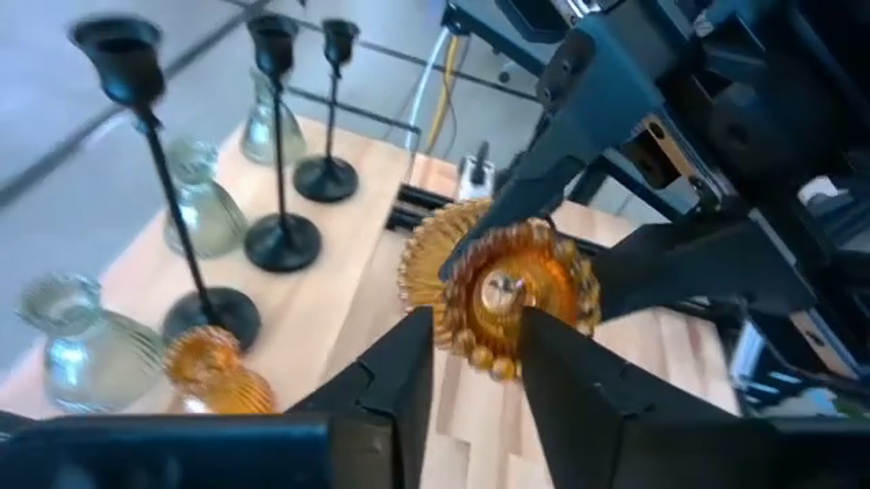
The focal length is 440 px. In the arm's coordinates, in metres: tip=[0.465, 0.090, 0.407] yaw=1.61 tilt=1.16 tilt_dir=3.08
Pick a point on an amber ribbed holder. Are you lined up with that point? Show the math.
Amber ribbed holder: at (222, 387)
Going straight down, the gripper lands at: (471, 340)
Offset right in the picture ≈ -0.102 m
Offset up in the picture ≈ 0.061 m, after correcting for the viewing angle (in raw pixels, the point is below the landing spot)
Picture right, in the arm's axes = (cos(yaw), sin(yaw)) = (cos(1.61), sin(1.61)) = (-0.039, 0.999)
Picture up, in the arm's axes = (-sin(yaw), cos(yaw)) = (-0.999, -0.039)
Move = offset right × picture right + offset up × picture up = -0.102 × (-0.039, 0.999) + 0.061 × (-0.999, -0.039) = (-0.057, -0.104) m
New position = tip + move = (0.465, 0.090) + (-0.057, -0.104) = (0.408, -0.014) m
Length of the move = √((-0.057)² + (-0.104)²) = 0.119 m
Lined up (within 0.02 m)? 0.119 ≥ 0.02, so no
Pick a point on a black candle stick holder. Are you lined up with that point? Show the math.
Black candle stick holder: at (116, 40)
Going straight down, the gripper lands at: (471, 340)
Offset right in the picture ≈ -0.143 m
Offset up in the picture ≈ 0.120 m
Picture right, in the arm's axes = (cos(yaw), sin(yaw)) = (cos(1.61), sin(1.61)) = (-0.039, 0.999)
Picture up, in the arm's axes = (-sin(yaw), cos(yaw)) = (-0.999, -0.039)
Move = offset right × picture right + offset up × picture up = -0.143 × (-0.039, 0.999) + 0.120 × (-0.999, -0.039) = (-0.114, -0.148) m
New position = tip + move = (0.465, 0.090) + (-0.114, -0.148) = (0.351, -0.058) m
Length of the move = √((-0.114)² + (-0.148)²) = 0.187 m
Lined up (within 0.02 m)? 0.187 ≥ 0.02, so no
